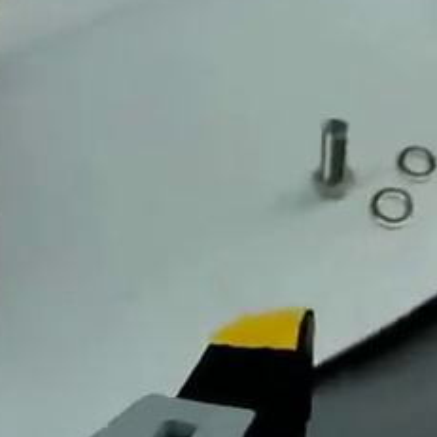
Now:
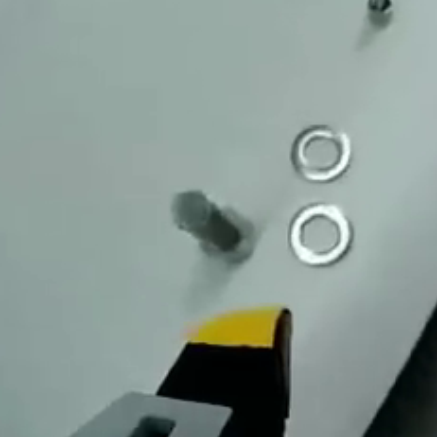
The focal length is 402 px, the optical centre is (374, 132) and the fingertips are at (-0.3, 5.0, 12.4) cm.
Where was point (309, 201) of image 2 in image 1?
[396, 186]
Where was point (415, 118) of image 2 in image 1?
out of view
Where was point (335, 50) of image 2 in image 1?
out of view
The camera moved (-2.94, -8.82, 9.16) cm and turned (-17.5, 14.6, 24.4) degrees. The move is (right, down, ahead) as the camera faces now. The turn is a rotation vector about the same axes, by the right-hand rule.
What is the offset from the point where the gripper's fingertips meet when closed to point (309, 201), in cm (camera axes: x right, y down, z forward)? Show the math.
Same point in image 1: (396, 186)
Lens distortion: small
Without the rotation = (396, 186) rotated by (17.5, -14.6, -24.4) degrees = (289, 73)
Disparity in y = 73 − 201 = -128 px
Pixels from centre = 73 − 132 = -59 px
Depth = (focal length × move down − pixels from centre × move ahead) / disparity = (402 × (-8.82) − (-59) × 9.16) / (-128) = (-3545.64 − (-540.44)) / (-128) = -3005.2 / (-128) = 23.5 cm
Right of the camera = (x − centre x) × depth / focal length = (309 − 374) × 23.5 / 402 = -3.8 cm
Down from the camera = (y − centre y) × depth / focal length = (201 − 132) × 23.5 / 402 = 4.0 cm
Offset = (right, down, depth) − fingertips = (-3.8, 4.0, 23.5) − (-0.3, 5.0, 12.4) = (-3.5, -1.0, 11.1) cm
Would closing now pinch that exact spot? no
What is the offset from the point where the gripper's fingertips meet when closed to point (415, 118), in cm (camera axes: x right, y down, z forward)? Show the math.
Same point in image 1: out of view, so can't triangulate
Depth ≈ 26.5 cm
Right of the camera = (x − centre x) × depth / focal length = (415 − 374) × 26.5 / 402 = 2.7 cm
Down from the camera = (y − centre y) × depth / focal length = (118 − 132) × 26.5 / 402 = -0.9 cm
Offset = (right, down, depth) − fingertips = (2.7, -0.9, 26.5) − (-0.3, 5.0, 12.4) = (3.0, -5.9, 14.1) cm
Would closing now pinch that exact spot? no
